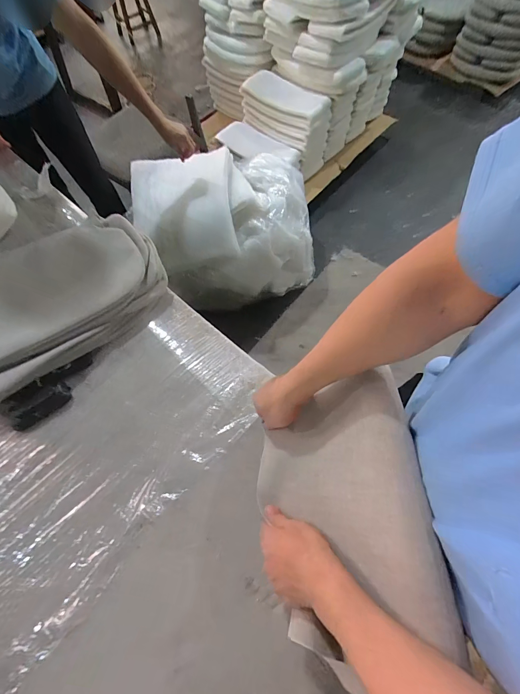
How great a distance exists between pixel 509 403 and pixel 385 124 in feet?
7.916

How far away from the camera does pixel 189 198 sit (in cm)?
115.3

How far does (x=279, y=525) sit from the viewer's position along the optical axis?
43.7cm

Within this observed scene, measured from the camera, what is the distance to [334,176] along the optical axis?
1.819 meters

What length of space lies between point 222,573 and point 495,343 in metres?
0.490

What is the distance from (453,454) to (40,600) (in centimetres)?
60.5

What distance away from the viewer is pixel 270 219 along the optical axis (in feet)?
4.117

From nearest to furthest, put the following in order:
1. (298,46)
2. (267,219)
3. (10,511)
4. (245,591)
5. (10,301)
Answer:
(245,591), (10,511), (10,301), (267,219), (298,46)

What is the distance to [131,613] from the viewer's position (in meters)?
0.460

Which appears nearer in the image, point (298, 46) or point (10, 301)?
point (10, 301)

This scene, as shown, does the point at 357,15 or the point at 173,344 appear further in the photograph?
the point at 357,15

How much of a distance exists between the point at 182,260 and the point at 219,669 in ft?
3.636

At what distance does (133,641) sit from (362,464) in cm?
41.3

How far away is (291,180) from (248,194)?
0.226 metres

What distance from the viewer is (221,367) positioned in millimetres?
626

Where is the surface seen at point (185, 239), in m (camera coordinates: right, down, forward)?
(-0.280, -0.405, 1.182)

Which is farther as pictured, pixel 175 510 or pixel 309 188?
pixel 309 188

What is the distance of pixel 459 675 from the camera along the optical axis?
258mm

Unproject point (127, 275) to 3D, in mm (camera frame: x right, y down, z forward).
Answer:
(-276, -149, 654)

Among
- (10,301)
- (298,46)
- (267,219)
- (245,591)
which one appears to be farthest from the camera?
(298,46)

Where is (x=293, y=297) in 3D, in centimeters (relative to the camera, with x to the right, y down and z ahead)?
(17.3, -25.5, 161.0)

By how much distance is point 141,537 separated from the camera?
0.499 metres

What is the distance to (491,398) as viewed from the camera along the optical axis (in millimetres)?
222
